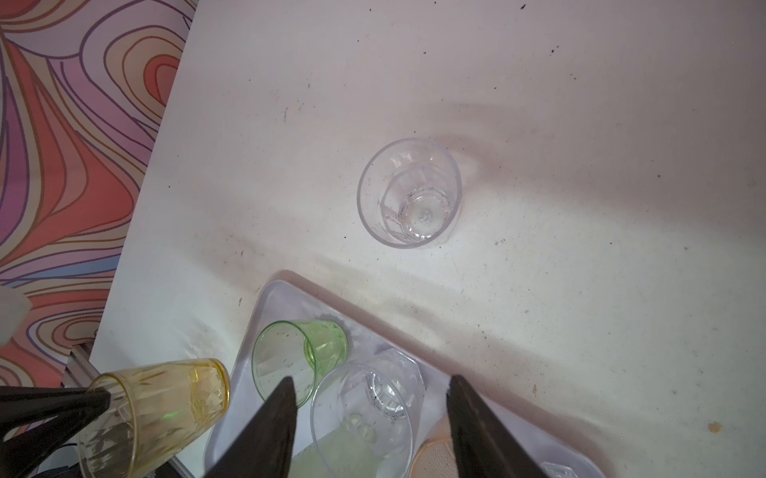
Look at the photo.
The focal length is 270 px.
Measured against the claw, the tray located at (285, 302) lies left.
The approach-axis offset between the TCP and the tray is 8.3 inches.
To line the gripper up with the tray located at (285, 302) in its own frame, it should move 4.4 inches to the left and 5.4 inches down.
